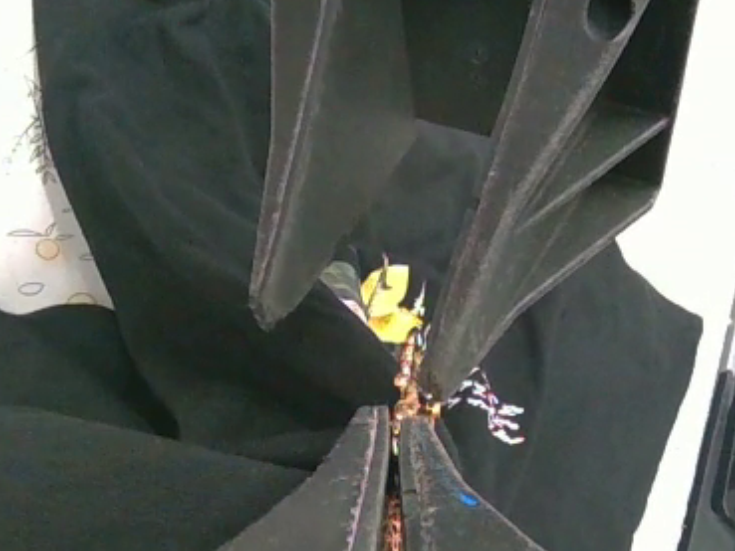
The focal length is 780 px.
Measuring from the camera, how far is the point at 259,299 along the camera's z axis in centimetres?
17.4

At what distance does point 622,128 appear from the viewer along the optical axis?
0.550 ft

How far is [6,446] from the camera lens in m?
0.217

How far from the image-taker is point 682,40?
154 millimetres

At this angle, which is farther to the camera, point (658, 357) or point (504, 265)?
point (658, 357)

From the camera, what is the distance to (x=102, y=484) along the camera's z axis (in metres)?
0.217

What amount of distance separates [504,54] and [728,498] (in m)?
0.418

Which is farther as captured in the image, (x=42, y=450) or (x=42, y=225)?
(x=42, y=225)

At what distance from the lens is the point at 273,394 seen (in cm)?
28.1

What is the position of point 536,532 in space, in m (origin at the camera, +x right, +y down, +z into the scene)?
(0.083, 0.125, 0.370)

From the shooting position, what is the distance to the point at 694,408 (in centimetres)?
52.0

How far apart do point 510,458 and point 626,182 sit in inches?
8.21

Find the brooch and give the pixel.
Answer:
[411, 394]

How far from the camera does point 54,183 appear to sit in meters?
0.306

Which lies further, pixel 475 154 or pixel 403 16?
pixel 475 154

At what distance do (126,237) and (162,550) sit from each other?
0.420ft

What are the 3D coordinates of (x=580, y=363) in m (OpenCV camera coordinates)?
(0.124, 0.051, 0.445)

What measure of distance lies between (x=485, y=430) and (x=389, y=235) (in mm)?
109
